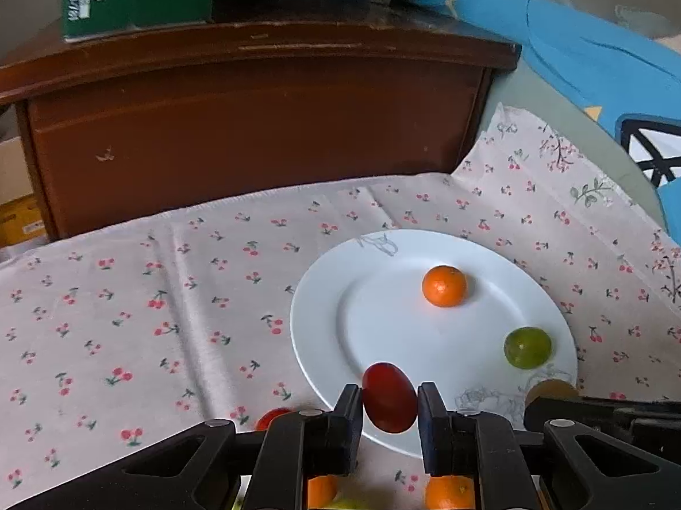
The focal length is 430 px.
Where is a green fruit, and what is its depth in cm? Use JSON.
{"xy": [528, 346], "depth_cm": 27.4}
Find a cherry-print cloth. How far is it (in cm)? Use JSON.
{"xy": [88, 348], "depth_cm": 23.2}
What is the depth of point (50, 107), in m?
0.219
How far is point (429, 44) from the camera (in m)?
0.337
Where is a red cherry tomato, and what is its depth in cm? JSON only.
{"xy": [388, 395], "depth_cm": 14.3}
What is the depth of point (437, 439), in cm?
10.4
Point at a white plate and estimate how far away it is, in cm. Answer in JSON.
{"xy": [359, 306], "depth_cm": 30.3}
